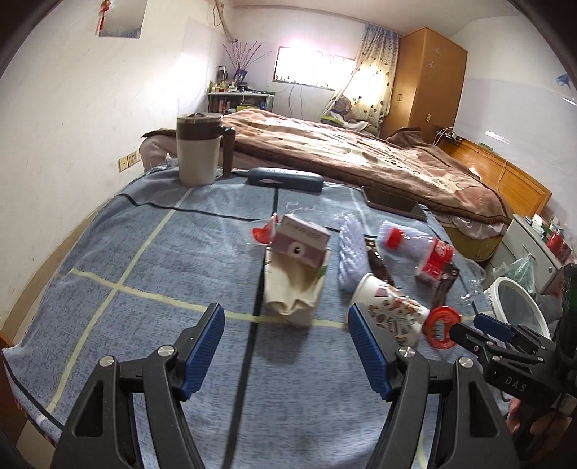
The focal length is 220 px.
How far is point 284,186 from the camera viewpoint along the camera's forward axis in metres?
0.406

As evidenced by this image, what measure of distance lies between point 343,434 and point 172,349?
13.7 centimetres

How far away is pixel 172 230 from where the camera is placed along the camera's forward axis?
269mm

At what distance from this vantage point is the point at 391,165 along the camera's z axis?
98.8cm

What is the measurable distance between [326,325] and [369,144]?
1607 millimetres

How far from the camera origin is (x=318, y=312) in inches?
8.22

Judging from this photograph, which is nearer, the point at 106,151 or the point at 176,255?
the point at 176,255

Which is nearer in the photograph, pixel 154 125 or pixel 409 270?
pixel 409 270

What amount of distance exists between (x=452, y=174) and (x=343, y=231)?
135.7 cm

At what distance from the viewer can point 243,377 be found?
0.150m

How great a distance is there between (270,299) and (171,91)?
199.5 centimetres

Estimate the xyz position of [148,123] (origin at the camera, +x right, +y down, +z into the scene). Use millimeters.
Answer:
(-1001, -924, 1212)

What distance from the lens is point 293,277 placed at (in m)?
0.210

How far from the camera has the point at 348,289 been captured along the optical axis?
0.229 meters

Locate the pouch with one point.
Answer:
[294,285]

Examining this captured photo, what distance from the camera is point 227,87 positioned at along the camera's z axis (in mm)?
1985

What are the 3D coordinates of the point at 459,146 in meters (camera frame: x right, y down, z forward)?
(1.597, -0.944, 1.397)

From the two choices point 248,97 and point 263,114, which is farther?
point 248,97

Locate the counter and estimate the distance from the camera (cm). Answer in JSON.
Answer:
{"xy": [126, 253], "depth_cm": 22.2}
